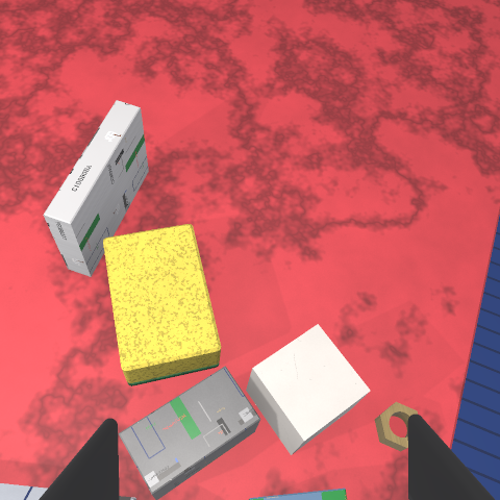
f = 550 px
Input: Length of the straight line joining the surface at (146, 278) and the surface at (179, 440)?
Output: 10.7 cm
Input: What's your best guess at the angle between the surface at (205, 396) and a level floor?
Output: 0°
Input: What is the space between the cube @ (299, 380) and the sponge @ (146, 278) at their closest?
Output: 2.5 cm
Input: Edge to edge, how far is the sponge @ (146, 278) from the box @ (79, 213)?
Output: 0.8 cm
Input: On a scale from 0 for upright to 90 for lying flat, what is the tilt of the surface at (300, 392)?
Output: 90°
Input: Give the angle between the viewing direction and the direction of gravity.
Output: 29°
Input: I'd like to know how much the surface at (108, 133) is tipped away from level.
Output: 0°
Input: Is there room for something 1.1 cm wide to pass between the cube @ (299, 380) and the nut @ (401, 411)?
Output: Yes
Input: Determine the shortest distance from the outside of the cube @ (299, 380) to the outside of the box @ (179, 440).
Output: 1.1 cm
